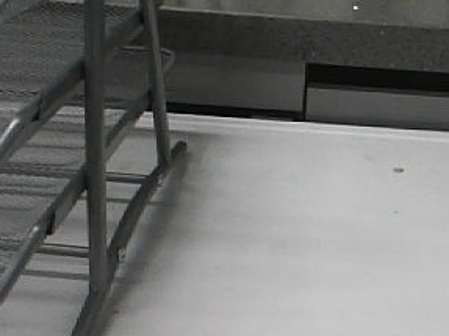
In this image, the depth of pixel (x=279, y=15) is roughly 65.8 cm.
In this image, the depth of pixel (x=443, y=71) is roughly 64.6 cm.
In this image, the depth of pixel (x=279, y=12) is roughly 66.9 cm.
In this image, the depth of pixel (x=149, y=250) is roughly 49.3 cm.
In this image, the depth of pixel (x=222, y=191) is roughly 57.0 cm.
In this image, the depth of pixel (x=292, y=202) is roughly 55.2 cm.
